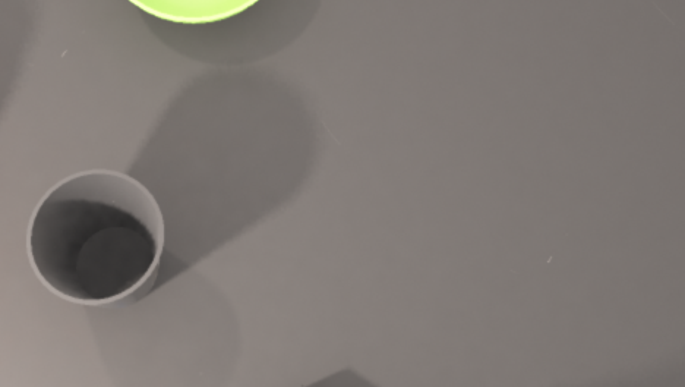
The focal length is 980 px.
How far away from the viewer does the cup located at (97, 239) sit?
Close to 726mm.

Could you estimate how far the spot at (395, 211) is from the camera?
Depth: 754mm.

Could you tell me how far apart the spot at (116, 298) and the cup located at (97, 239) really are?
About 113mm apart.

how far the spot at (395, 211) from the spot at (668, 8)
The distance is about 287mm.

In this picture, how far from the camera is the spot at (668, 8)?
It's roughly 820mm from the lens.

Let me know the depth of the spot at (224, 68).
The depth is 778mm.

